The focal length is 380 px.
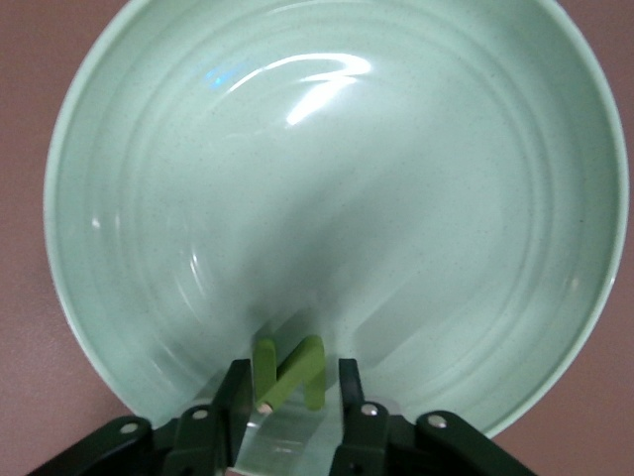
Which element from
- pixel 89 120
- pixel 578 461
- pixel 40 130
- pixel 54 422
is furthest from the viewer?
pixel 578 461

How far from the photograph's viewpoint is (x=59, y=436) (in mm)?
175

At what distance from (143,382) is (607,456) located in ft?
0.742

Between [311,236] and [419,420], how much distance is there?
2.98 inches

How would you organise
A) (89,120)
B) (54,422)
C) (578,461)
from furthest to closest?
(578,461), (54,422), (89,120)

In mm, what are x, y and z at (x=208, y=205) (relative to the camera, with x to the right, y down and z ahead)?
(-42, -13, 147)

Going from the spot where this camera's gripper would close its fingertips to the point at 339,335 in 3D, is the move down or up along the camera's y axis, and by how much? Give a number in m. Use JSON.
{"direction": "up", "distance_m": 0.019}

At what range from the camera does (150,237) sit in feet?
0.478

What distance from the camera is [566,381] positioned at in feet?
0.593

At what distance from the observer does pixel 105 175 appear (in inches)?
5.18

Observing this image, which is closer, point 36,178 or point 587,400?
point 36,178

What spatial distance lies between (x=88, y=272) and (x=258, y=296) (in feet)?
0.203

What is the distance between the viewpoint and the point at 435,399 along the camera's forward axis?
166 mm

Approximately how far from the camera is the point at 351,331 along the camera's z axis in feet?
0.537

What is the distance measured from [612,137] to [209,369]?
171 mm

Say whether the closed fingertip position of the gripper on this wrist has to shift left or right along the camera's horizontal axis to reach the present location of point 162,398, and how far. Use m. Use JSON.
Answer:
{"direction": "left", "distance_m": 0.049}

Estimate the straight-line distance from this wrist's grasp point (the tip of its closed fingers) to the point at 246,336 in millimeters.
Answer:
28

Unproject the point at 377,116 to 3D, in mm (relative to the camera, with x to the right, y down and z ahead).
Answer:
(22, -46, 142)

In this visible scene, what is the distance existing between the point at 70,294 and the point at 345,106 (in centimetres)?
11.7

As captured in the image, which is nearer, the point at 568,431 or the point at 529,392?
the point at 529,392

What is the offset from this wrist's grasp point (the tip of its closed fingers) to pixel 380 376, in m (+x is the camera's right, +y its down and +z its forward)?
(0.038, 0.000, 0.005)

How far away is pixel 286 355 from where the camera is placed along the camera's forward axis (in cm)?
16.5

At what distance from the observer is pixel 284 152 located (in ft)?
0.472

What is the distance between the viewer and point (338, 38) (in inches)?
5.23

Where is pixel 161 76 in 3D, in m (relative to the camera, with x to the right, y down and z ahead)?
(-0.053, -0.054, 0.127)

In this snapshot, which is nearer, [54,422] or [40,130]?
[40,130]

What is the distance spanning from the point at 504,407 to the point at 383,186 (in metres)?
0.102
